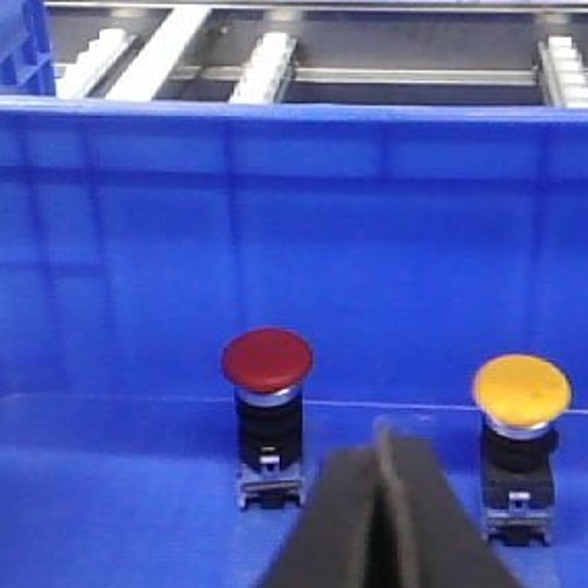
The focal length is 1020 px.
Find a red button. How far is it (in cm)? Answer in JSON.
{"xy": [266, 359], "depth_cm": 43.0}
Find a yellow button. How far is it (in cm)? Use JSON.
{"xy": [522, 390], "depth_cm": 41.0}
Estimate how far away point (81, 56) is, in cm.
102.4
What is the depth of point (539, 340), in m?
0.490
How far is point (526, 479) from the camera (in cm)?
41.9
